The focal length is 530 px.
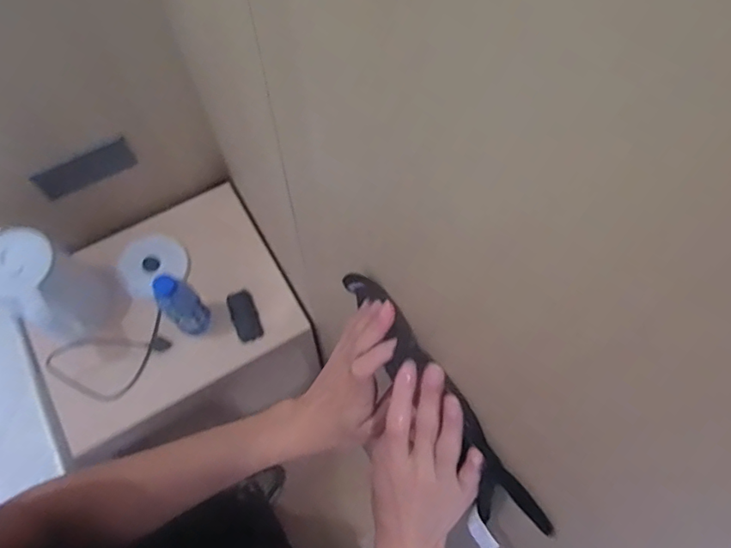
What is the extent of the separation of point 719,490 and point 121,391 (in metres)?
1.135

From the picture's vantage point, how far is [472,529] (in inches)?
16.01

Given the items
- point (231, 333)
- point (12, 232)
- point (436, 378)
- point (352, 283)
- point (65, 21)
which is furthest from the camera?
point (231, 333)

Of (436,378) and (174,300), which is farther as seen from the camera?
(174,300)

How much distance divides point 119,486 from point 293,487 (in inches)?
36.64

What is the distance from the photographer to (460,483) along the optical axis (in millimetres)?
376

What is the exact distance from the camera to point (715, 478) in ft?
3.356

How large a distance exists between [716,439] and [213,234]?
1091 millimetres

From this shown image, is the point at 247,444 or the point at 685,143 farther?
the point at 685,143

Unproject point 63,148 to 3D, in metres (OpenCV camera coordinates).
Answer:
(-0.502, -0.209, 0.886)

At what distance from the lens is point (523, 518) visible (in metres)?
1.248

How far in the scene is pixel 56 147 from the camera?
876mm

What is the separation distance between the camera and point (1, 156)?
82.2 cm

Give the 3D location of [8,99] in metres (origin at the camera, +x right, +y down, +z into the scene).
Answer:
(-0.510, -0.249, 0.763)

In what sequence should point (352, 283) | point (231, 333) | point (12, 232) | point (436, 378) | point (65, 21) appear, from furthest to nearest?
1. point (231, 333)
2. point (12, 232)
3. point (65, 21)
4. point (352, 283)
5. point (436, 378)

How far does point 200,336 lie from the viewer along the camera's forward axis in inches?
39.13

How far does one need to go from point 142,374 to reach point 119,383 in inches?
1.61

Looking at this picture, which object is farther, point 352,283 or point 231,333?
point 231,333

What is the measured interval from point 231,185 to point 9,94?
0.414 m

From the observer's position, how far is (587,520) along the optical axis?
1.159m

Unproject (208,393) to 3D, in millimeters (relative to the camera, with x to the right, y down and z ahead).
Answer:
(-291, 222, 987)

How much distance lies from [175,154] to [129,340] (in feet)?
1.193

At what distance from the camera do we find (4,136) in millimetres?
801
